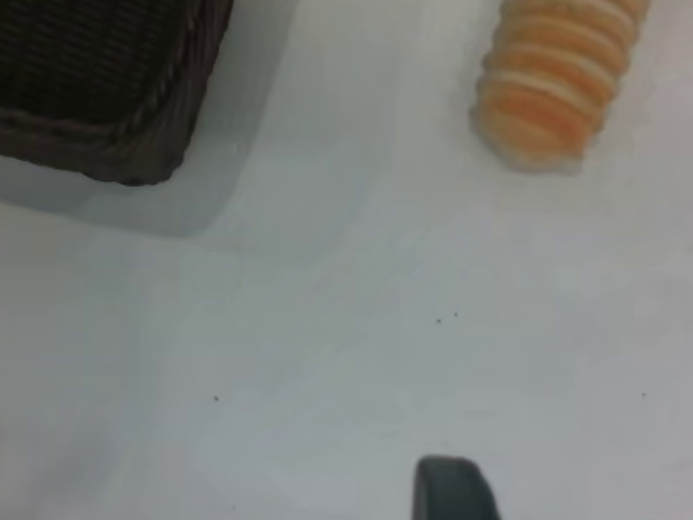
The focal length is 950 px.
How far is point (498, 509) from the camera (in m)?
0.42
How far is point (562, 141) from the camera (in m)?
0.44
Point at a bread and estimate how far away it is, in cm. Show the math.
Pixel: (570, 30)
Edges: (501, 9), (632, 52)
Span in pixels = sqrt((632 - 501)**2 + (52 - 9)**2) = 138 px
True span ~ 6.4 cm
Distance = focal length * true span / span in pixels = 950 * 6.4 / 138 = 44.1 cm
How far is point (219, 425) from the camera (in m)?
0.46
